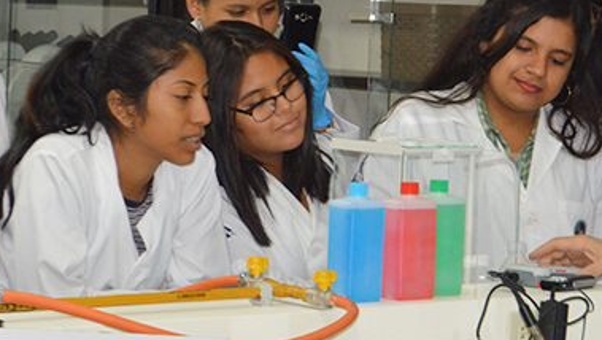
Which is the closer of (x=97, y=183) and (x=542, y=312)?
(x=542, y=312)

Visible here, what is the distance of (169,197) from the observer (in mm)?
2543

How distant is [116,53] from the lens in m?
2.61

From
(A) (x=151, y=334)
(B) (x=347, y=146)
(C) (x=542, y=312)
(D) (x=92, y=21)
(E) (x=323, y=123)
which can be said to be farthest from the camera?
(D) (x=92, y=21)

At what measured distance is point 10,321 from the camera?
1794mm

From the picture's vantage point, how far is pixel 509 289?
6.77 ft

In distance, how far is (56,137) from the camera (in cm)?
253

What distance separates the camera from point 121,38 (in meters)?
2.62

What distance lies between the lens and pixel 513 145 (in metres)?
2.88

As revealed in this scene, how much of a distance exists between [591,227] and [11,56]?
248 centimetres

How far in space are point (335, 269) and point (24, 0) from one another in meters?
2.93

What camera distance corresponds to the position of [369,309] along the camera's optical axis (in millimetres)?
1973

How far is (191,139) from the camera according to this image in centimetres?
253

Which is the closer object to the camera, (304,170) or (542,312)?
(542,312)

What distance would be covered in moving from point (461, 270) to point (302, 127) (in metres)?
0.75

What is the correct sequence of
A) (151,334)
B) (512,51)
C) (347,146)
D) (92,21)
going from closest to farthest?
(151,334)
(347,146)
(512,51)
(92,21)

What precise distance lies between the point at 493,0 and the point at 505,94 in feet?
0.62

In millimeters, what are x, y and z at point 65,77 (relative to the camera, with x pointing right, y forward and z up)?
(-428, 2658, 171)

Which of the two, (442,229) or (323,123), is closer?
(442,229)

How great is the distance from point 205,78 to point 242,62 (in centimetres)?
17

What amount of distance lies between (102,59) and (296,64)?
0.40m

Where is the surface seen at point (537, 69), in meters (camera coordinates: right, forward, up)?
(0.46, 2.73, 0.19)

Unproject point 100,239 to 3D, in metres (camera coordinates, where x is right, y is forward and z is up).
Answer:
(-0.34, 2.45, -0.12)
